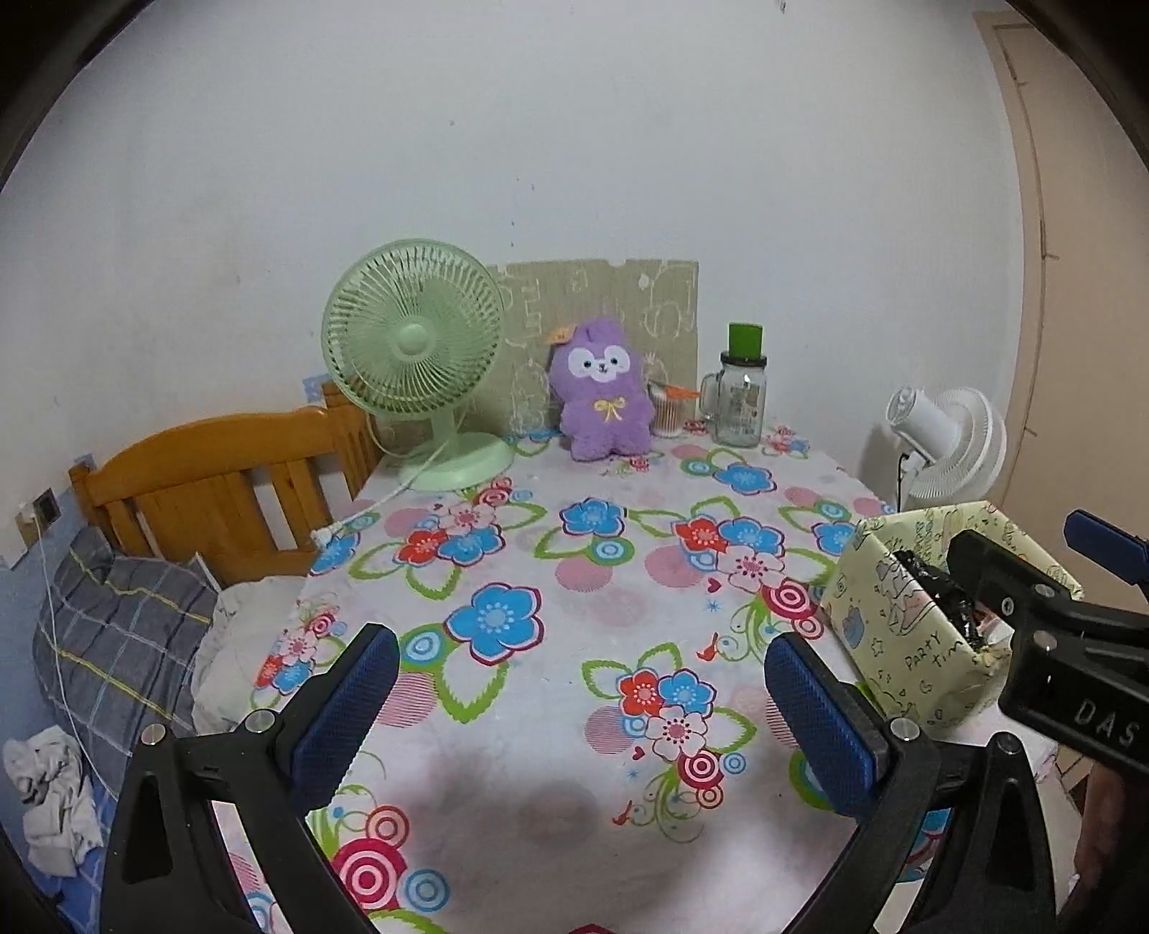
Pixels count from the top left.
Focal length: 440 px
Suppose this photo were printed on window glass so it reads correctly from indoors. Seen from indoors, is the purple plush toy to the left or right of the green fan?
Answer:
right
Turning the image 90 degrees counterclockwise, in which half would the pale yellow patterned box at x=923, y=672 land, top or bottom?
Answer:
top
If you cut the photo vertically between the green fan and the green lid, would the green lid be on the right-hand piece?
Answer:
yes
